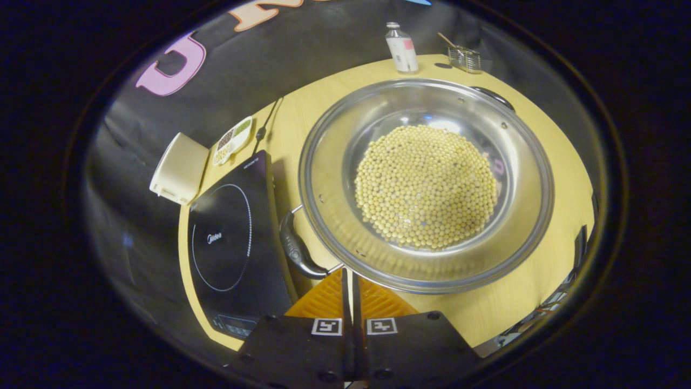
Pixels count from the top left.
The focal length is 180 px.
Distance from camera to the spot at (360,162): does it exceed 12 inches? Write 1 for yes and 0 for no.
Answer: 0
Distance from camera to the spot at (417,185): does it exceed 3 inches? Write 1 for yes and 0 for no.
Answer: 1
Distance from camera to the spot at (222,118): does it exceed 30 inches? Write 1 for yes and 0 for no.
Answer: 0
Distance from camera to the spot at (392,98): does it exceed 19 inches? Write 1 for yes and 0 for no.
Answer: 0
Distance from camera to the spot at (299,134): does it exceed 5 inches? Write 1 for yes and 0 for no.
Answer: 1
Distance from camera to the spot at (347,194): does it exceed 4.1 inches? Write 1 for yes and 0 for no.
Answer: 1
